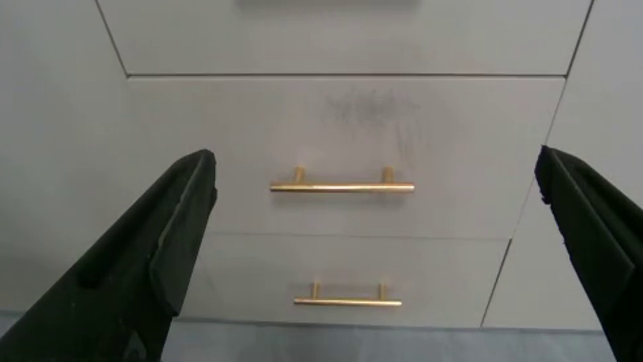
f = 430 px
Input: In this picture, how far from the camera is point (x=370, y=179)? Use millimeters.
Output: About 453 mm.
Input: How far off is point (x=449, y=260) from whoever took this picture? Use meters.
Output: Looks like 0.541 m.
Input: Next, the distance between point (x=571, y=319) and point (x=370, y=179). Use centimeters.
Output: Around 42.2 cm.
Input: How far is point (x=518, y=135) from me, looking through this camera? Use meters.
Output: About 0.396 m from the camera.
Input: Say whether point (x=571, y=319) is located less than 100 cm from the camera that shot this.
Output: Yes
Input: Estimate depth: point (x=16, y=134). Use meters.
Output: That's 0.466 m.
